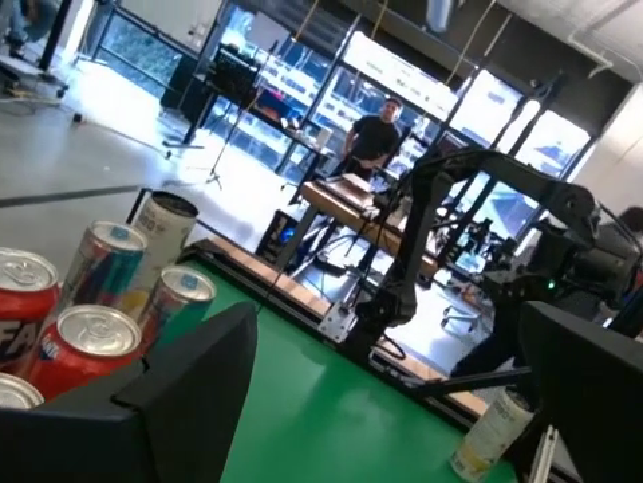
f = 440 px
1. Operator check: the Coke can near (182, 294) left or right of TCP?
Confirmed: left.
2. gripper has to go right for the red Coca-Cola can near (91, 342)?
No
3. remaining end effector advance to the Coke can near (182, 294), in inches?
About 9.9 inches along the axis.
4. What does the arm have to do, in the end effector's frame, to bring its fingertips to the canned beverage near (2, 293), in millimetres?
You'd move 245 millimetres left, 73 millimetres down and 163 millimetres forward.
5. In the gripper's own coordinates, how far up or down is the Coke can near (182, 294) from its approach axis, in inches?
The up/down move of the end effector in its own frame that lines it up with the Coke can near (182, 294) is 4.6 inches down.
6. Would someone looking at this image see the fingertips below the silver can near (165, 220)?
Yes.
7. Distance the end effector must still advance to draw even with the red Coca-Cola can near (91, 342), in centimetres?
15.4 centimetres ahead.
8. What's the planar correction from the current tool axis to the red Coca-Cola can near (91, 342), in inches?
Move 7.3 inches left and 4.1 inches down.
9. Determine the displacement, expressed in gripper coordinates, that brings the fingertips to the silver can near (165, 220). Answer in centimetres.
The hand-frame displacement from the fingertips to the silver can near (165, 220) is 21.0 centimetres left, 7.8 centimetres down and 34.9 centimetres forward.
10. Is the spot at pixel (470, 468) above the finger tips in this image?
No.
